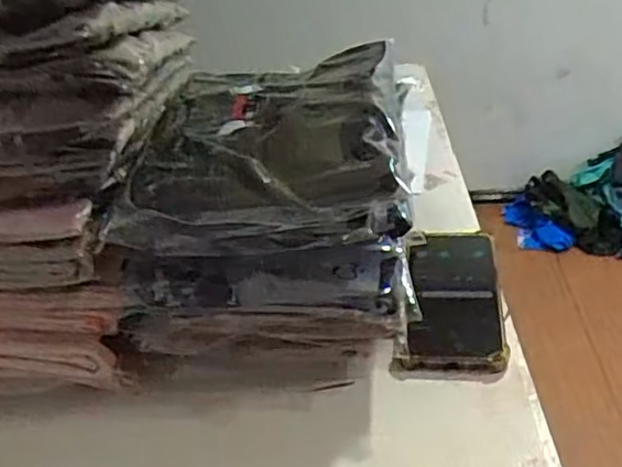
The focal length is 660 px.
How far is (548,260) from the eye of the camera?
6.520 feet

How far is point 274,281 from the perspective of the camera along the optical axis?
427mm

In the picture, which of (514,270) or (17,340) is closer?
(17,340)

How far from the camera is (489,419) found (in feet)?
1.475

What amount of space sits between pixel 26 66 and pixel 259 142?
14.8 centimetres

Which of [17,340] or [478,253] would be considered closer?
[17,340]

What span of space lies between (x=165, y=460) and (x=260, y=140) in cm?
22.5

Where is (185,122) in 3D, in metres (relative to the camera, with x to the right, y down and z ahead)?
(-0.092, -0.081, 0.484)

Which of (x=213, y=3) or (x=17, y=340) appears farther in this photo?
(x=213, y=3)

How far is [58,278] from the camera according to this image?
448 mm

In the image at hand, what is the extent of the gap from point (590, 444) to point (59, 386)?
142.5cm

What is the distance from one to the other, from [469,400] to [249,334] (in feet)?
0.530

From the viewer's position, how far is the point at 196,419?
18.56 inches

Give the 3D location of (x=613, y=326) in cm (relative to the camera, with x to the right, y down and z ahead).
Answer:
(82.0, 25.2, 179.7)

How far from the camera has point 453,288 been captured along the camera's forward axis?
0.540 m

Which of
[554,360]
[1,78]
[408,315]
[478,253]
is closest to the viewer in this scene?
[1,78]

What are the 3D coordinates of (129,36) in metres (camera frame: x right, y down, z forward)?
(-0.122, -0.132, 0.447)

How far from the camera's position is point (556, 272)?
1.954m

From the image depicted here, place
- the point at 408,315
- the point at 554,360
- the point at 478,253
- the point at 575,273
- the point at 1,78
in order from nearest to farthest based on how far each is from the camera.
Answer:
the point at 1,78
the point at 408,315
the point at 478,253
the point at 554,360
the point at 575,273

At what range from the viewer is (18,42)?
381mm

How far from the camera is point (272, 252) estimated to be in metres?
0.414

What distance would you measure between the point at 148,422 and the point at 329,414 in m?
0.130

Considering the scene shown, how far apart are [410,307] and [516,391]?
0.326 feet
